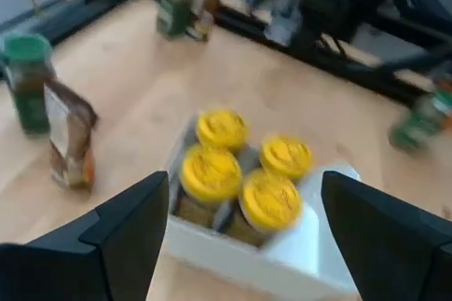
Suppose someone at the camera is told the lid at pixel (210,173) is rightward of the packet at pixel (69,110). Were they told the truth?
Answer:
Yes
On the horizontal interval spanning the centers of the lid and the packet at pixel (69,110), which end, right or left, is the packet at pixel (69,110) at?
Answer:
Left
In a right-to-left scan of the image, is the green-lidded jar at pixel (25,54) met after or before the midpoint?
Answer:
After
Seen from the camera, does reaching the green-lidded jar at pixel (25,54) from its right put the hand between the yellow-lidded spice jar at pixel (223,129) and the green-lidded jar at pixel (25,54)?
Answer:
Yes
